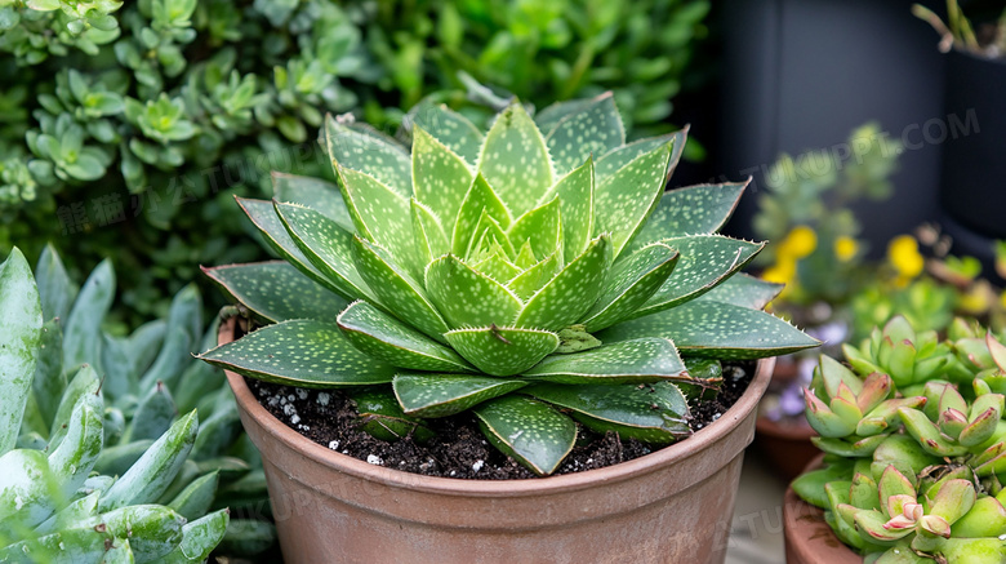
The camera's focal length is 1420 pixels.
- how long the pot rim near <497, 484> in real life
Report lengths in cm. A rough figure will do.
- ~15 cm.
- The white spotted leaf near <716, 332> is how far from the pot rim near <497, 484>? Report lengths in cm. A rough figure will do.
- ~9 cm.
